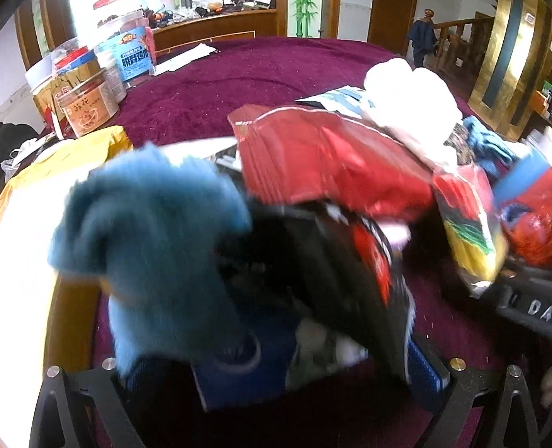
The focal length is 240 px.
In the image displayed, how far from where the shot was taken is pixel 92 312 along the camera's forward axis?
10.6 centimetres

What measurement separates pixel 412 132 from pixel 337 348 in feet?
0.358

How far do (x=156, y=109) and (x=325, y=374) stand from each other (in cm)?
32.9

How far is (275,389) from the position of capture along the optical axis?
2.79 inches

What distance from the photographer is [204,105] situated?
0.815 ft

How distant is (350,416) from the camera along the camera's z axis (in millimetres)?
78

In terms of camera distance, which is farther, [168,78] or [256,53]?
[256,53]

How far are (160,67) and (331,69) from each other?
35.9 centimetres

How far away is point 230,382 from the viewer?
7.1 centimetres

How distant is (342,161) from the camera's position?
79 mm

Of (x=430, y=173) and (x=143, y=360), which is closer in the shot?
(x=143, y=360)

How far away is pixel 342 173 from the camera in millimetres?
78

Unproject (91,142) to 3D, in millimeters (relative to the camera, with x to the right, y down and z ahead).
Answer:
(-153, -71, 145)

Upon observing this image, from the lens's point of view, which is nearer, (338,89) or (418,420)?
(418,420)

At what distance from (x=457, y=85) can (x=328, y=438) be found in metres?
3.370

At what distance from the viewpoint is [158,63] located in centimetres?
40.9

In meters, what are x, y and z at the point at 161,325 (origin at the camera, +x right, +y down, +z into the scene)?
(-0.033, 0.028, 0.057)
